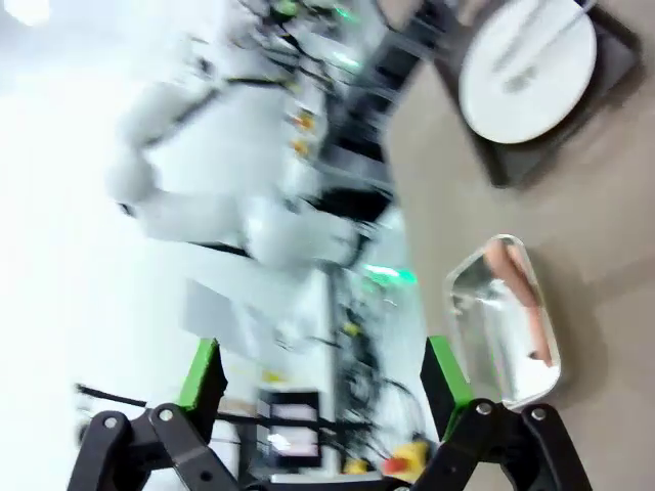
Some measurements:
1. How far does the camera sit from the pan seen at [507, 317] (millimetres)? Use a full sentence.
Measured from the camera, the pan seen at [507, 317] is 416mm away.
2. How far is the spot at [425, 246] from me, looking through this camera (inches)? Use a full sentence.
The camera sees the spot at [425, 246] at a depth of 24.3in.
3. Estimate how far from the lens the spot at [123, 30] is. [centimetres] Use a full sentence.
From where the picture was taken, the spot at [123, 30] is about 304.3cm away.
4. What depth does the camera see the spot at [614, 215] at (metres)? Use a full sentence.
The spot at [614, 215] has a depth from the camera of 0.301m.
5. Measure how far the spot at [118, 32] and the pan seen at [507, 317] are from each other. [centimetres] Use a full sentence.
The distance of the spot at [118, 32] from the pan seen at [507, 317] is about 435.1cm.
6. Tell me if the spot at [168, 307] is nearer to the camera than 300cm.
yes
